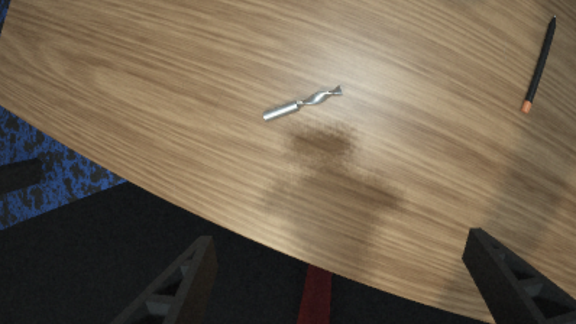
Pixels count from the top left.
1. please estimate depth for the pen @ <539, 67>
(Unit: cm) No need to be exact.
About 31 cm
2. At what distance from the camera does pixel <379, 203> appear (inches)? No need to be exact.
About 15 in
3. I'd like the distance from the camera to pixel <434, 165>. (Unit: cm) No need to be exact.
About 36 cm
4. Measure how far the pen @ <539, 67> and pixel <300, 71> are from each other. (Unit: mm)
About 293 mm
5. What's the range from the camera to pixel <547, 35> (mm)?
About 301 mm
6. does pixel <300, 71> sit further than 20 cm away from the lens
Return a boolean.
True
